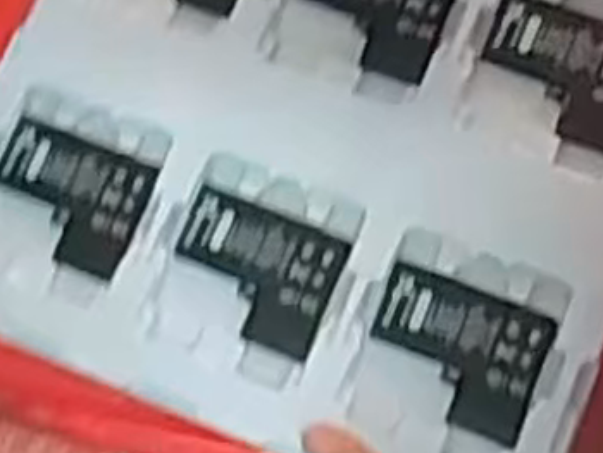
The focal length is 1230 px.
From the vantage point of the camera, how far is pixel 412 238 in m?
0.562

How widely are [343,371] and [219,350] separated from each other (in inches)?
2.30

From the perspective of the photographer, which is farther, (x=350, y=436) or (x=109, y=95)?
(x=109, y=95)

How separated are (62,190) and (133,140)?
4.1cm

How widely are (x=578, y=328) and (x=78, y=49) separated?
27.5cm

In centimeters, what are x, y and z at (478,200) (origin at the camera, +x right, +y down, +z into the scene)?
(8.1, -1.2, 55.9)

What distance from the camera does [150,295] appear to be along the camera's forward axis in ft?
1.897

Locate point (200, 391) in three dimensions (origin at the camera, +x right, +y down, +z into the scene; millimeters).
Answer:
(-45, 74, 565)

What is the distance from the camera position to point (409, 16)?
1.906 feet

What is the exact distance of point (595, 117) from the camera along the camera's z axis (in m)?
0.559

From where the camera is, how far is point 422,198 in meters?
0.563

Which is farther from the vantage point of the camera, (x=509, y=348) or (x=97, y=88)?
(x=97, y=88)

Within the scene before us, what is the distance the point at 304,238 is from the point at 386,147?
0.057 metres

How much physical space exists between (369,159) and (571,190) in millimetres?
94

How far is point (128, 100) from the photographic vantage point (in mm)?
596

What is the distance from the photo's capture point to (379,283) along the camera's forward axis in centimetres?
55.9

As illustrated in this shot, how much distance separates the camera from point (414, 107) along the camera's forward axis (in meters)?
0.570

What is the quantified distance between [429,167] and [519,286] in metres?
0.068

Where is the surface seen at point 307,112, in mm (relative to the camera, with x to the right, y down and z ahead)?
(3, -53, 576)

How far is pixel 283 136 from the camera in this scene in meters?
0.577
